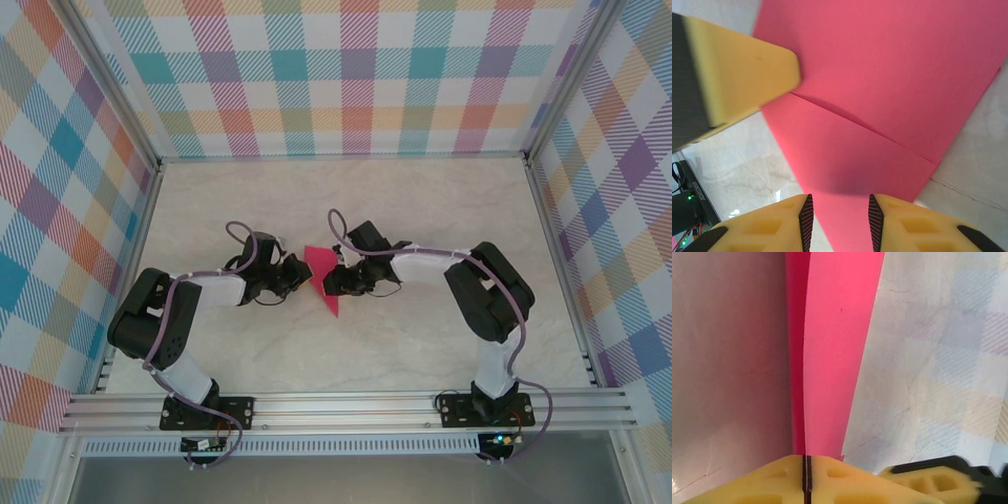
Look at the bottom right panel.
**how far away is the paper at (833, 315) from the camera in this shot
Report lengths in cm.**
Depth: 13.9 cm.

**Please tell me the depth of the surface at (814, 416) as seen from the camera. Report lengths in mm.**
It's 147 mm away.

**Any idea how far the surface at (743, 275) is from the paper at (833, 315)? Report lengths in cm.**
About 5.1 cm, straight-line.

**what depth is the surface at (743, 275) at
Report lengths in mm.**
Close to 97 mm.

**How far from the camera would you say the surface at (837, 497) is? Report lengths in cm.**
I'd say 7.0 cm.

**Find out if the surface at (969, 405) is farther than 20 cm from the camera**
Yes.

